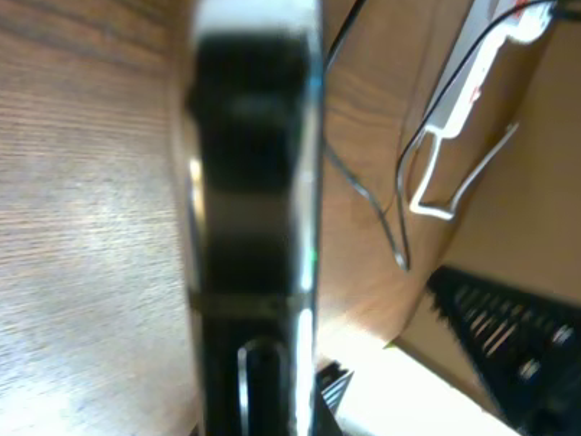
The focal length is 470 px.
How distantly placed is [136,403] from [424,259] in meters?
0.561

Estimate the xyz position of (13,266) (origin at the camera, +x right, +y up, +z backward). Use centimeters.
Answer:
(-11.1, -1.9, -18.4)

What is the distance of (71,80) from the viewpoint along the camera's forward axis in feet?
0.562

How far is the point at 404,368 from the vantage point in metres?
0.955

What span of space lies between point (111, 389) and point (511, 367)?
0.709 ft

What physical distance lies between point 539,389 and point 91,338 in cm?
21.9

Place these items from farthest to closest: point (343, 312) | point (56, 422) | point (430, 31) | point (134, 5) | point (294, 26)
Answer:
point (343, 312)
point (430, 31)
point (56, 422)
point (134, 5)
point (294, 26)

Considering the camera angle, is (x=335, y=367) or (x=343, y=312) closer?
(x=343, y=312)

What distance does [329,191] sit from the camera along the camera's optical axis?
0.378 m

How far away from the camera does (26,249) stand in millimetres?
186

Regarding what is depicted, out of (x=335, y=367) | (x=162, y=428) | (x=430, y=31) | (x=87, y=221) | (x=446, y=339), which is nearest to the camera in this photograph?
(x=87, y=221)

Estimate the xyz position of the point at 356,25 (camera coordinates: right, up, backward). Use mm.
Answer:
(43, 125, -307)

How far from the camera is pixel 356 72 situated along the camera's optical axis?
0.332 m

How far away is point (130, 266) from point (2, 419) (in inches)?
3.61

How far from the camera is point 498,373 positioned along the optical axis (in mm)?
223

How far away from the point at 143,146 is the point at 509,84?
24.84 inches

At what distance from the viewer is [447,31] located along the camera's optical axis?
1.399ft

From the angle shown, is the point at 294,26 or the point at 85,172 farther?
the point at 85,172

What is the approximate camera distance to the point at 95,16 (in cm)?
16.9

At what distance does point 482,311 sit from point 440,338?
70.4cm

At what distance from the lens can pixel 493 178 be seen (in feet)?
2.694

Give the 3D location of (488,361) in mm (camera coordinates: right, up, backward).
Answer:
(95, -69, -226)

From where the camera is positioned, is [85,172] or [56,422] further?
[56,422]
